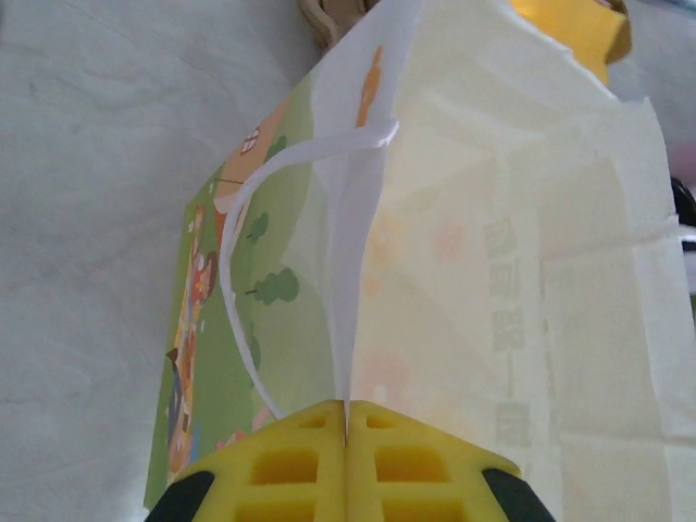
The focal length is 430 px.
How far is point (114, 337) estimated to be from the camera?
0.324 metres

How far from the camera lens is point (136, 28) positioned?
1.155 feet

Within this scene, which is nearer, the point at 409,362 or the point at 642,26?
the point at 409,362

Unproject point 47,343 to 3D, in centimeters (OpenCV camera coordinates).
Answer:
(-21.6, 5.9, 30.9)

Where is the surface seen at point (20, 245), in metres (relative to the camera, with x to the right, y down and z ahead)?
(-0.236, -0.013, 0.310)

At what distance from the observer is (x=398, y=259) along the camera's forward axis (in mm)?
216

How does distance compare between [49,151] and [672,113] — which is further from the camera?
[672,113]

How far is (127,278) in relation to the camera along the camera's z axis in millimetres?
331

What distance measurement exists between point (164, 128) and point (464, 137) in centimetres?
26.9

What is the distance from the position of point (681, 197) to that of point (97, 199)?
0.597 meters

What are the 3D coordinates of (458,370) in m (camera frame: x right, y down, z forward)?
(0.054, 0.050, 0.199)

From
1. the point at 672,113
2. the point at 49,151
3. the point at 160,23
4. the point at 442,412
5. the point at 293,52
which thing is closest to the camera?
the point at 442,412

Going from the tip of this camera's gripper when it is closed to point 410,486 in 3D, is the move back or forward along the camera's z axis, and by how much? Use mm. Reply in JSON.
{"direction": "back", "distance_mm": 34}

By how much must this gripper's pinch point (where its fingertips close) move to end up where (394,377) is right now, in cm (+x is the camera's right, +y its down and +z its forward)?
(2.5, 2.2, 11.9)

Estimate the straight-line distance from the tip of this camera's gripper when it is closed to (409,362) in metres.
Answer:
0.124

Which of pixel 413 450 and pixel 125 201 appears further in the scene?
pixel 125 201

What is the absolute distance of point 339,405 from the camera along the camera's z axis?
86 mm

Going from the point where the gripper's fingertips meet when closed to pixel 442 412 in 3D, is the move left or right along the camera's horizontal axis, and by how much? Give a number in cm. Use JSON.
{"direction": "right", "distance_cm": 4.6}

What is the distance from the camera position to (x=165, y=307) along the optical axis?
1.105ft

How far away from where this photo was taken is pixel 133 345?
0.327 metres

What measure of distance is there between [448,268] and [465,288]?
13mm

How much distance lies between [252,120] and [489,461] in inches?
14.26

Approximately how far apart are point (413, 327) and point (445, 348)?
0.018 m

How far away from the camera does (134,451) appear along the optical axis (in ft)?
1.050

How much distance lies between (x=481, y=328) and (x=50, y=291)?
304 mm

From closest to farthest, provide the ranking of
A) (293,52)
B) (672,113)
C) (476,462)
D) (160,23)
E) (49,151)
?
1. (476,462)
2. (49,151)
3. (160,23)
4. (293,52)
5. (672,113)

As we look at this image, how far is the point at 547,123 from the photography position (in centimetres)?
16.8
